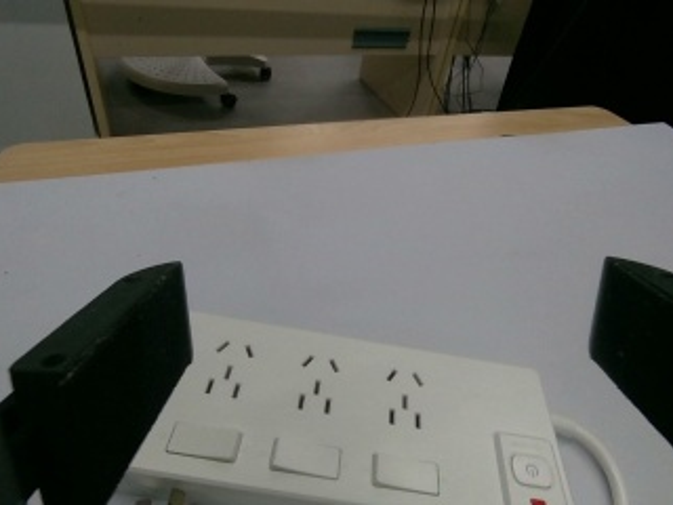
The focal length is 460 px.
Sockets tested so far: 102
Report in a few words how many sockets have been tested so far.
102 sockets
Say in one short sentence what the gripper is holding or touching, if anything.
The gripper doesn't appear to be holding anything.
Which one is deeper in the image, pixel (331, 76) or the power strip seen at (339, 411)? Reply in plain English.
Of the power strip seen at (339, 411) and pixel (331, 76), the more remote from the camera is pixel (331, 76).
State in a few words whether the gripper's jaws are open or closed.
Wide open
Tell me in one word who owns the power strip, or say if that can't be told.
Unknown
